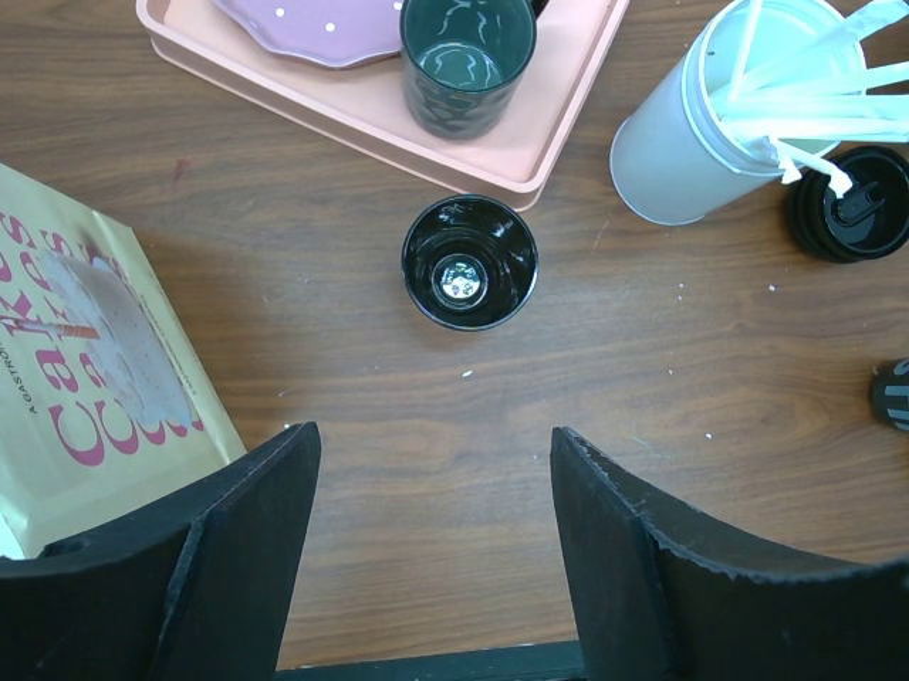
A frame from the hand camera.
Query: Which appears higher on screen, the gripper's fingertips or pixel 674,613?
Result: the gripper's fingertips
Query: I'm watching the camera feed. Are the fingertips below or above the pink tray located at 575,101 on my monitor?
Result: below
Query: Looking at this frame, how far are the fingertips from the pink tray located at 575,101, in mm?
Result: 369
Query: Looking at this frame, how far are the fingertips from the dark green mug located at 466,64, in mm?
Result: 372
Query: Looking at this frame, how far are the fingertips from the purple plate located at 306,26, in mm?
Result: 405
